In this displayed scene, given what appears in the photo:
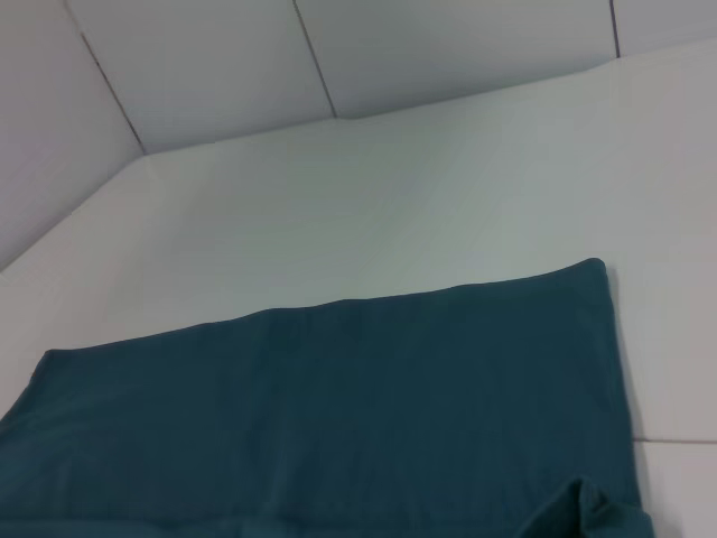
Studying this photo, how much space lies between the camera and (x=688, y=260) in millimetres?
486

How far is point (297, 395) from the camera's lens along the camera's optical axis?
504 millimetres

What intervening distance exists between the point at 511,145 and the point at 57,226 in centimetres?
69.2

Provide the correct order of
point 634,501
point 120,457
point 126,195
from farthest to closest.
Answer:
1. point 126,195
2. point 120,457
3. point 634,501

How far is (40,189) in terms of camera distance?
3.354 ft

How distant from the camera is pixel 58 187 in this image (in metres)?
1.05

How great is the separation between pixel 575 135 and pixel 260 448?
45.7cm

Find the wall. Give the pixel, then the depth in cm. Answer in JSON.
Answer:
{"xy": [336, 56], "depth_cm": 93.7}

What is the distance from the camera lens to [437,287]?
22.12 inches

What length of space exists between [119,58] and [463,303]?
811mm

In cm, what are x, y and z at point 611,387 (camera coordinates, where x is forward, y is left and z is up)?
(41.1, -14.8, -7.0)

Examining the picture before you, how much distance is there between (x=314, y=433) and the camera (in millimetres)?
464

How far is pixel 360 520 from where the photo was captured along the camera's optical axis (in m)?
0.39

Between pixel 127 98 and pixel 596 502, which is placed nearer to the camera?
pixel 596 502

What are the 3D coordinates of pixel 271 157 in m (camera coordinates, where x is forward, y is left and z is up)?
(0.963, 0.132, 0.161)

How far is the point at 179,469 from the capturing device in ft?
1.58

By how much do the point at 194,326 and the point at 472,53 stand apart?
0.50 m

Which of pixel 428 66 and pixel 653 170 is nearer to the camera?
pixel 653 170
